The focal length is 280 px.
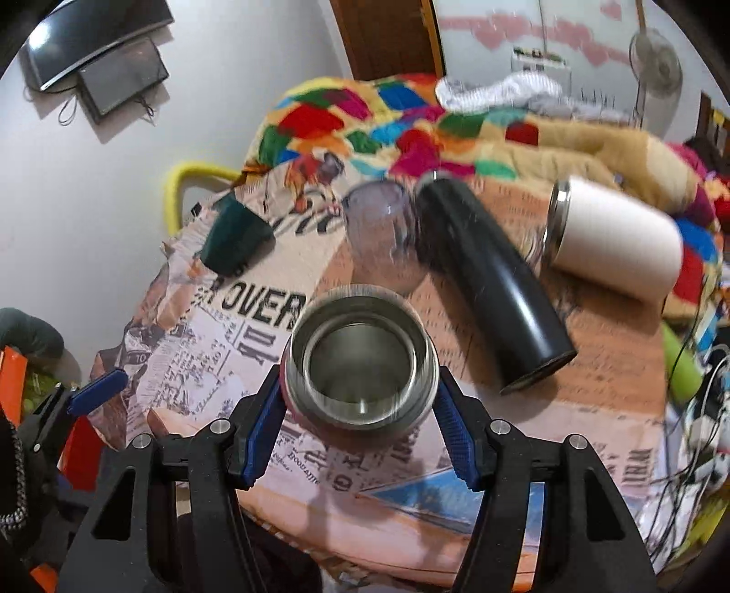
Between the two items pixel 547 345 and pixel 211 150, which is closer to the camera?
pixel 547 345

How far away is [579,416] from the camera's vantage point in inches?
5.99

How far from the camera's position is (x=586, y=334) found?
0.182 meters

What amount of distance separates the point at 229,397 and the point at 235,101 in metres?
1.708

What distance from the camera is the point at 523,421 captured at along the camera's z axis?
16.8cm

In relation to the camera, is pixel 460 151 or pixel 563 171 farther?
pixel 460 151

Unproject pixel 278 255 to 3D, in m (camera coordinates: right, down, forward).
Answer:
(-0.097, -0.059, 0.343)

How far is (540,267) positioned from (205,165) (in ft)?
4.835

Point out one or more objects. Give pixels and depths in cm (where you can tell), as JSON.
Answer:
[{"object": "white tumbler", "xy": [611, 241]}, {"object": "red steel cup", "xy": [361, 361], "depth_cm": 9.6}, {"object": "black flask", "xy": [493, 282], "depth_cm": 17.4}]

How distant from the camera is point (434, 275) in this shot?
25.8cm

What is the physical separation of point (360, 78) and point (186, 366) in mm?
2933

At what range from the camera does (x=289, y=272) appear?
1.046ft

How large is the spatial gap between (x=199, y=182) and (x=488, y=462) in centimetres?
156.9

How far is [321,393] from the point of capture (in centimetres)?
9.1

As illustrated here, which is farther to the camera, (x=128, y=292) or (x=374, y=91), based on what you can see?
(x=128, y=292)

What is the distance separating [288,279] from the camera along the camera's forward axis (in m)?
0.311

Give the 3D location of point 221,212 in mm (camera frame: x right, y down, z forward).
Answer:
(-168, -111, 312)

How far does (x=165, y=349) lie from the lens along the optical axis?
14.65 inches
